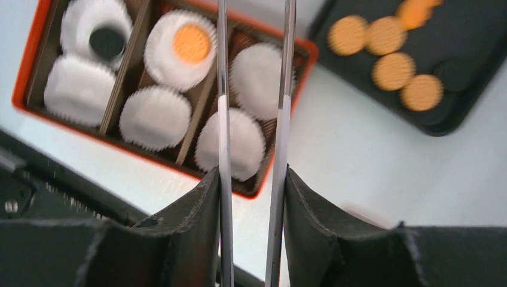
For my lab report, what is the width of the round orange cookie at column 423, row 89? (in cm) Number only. 5.5
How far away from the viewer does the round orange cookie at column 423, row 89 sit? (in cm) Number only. 34.3
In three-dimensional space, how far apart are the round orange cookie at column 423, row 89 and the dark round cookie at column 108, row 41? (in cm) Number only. 42.5
